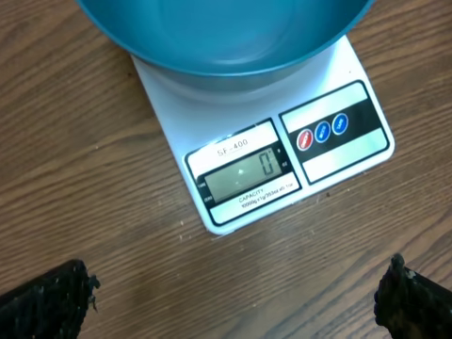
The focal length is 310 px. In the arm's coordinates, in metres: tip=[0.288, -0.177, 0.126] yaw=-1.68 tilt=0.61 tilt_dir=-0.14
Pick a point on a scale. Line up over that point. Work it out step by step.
Scale: pixel (269, 142)
Going straight down, the gripper lands at: (234, 243)
Gap right in the picture ≈ 0.024 m
Gap up in the picture ≈ 0.071 m
Picture right, in the arm's axes = (cos(yaw), sin(yaw)) = (cos(-1.68), sin(-1.68)) = (-0.109, -0.994)
Picture up, in the arm's axes = (-sin(yaw), cos(yaw)) = (0.994, -0.109)
Move = gap right * picture right + gap up * picture up = 0.024 * (-0.109, -0.994) + 0.071 * (0.994, -0.109) = (0.068, -0.032) m
Goal = tip + move = (0.288, -0.177) + (0.068, -0.032) = (0.356, -0.209) m
Length of the move = sqrt(0.068^2 + (-0.032)^2) = 0.075 m
Lined up already (within 0.02 m)? 0.075 >= 0.02, so no
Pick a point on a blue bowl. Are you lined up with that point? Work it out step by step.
Blue bowl: pixel (206, 38)
Going straight down, the gripper lands at: (234, 243)
Gap right in the picture ≈ -0.021 m
Gap up in the picture ≈ 0.142 m
Picture right, in the arm's axes = (cos(yaw), sin(yaw)) = (cos(-1.68), sin(-1.68)) = (-0.109, -0.994)
Picture up, in the arm's axes = (-sin(yaw), cos(yaw)) = (0.994, -0.109)
Move = gap right * picture right + gap up * picture up = -0.021 * (-0.109, -0.994) + 0.142 * (0.994, -0.109) = (0.143, 0.005) m
Goal = tip + move = (0.288, -0.177) + (0.143, 0.005) = (0.431, -0.172) m
Length of the move = sqrt(0.143^2 + 0.005^2) = 0.143 m
Lined up (within 0.02 m)? 0.143 >= 0.02, so no
